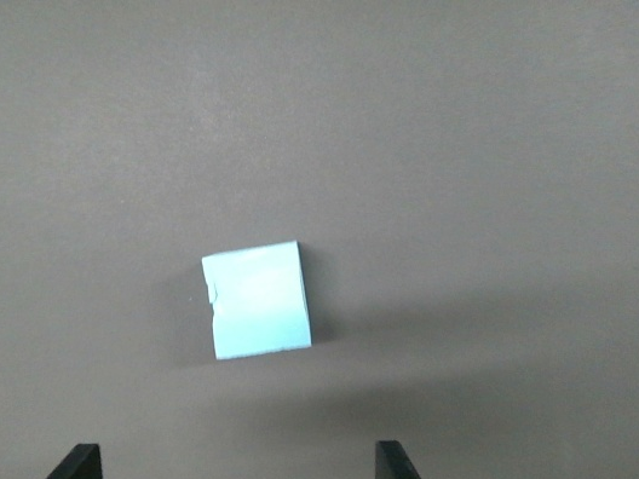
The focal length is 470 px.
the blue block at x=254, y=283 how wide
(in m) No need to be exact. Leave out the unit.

0.05

